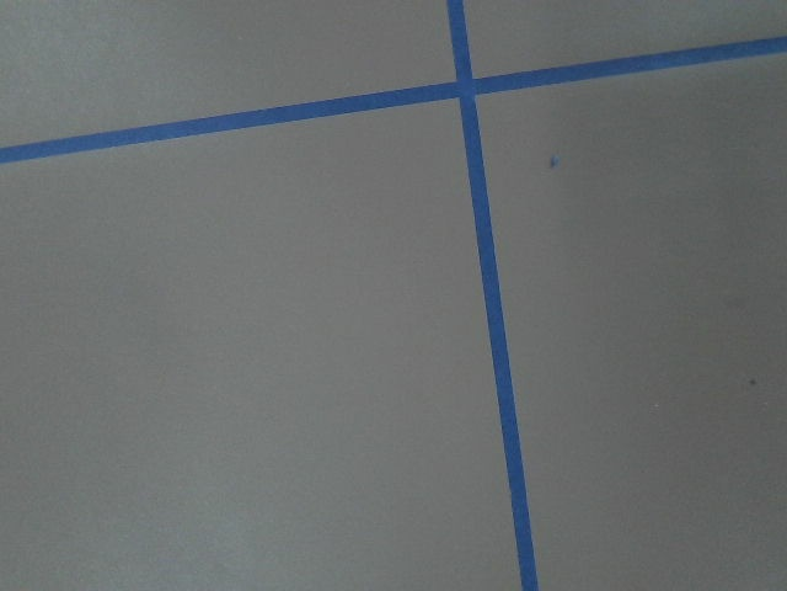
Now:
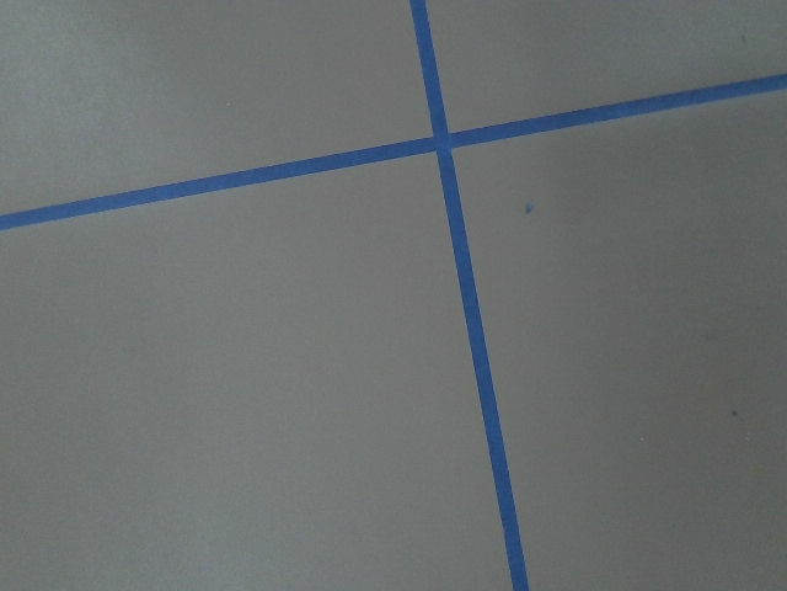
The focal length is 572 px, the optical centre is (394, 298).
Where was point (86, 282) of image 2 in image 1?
[87, 222]
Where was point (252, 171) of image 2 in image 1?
[264, 111]
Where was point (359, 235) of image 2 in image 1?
[375, 184]
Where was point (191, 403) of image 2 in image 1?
[194, 351]
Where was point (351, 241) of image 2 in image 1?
[366, 190]
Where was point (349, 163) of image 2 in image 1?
[367, 106]
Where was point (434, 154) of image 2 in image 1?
[457, 101]
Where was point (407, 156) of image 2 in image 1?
[428, 102]
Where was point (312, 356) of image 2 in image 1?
[322, 308]
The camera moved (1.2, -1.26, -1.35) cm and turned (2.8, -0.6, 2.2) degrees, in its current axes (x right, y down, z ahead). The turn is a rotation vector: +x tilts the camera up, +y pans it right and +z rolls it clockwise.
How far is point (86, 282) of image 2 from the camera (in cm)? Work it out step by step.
Same point in image 1: (87, 222)
Lens distortion: small
Without the rotation = (87, 222) rotated by (-2.8, 0.6, -2.2) degrees = (94, 262)
Shift in y = 262 - 282 = -20 px
Pixels from centre = 262 - 298 = -36 px
Depth = (focal length · move down - pixels from centre · move ahead) / shift = (572 · (-1.26) - (-36) · (-1.35)) / (-20) = (-720.72 - 48.6) / (-20) = -769.32 / (-20) = 38.5 cm
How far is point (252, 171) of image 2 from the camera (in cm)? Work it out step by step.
Same point in image 1: (264, 111)
Lens distortion: small
Without the rotation = (264, 111) rotated by (-2.8, 0.6, -2.2) degrees = (266, 147)
Shift in y = 147 - 171 = -24 px
Pixels from centre = 147 - 298 = -151 px
Depth = (focal length · move down - pixels from centre · move ahead) / shift = (572 · (-1.26) - (-151) · (-1.35)) / (-24) = (-720.72 - 203.85) / (-24) = -924.57 / (-24) = 38.5 cm
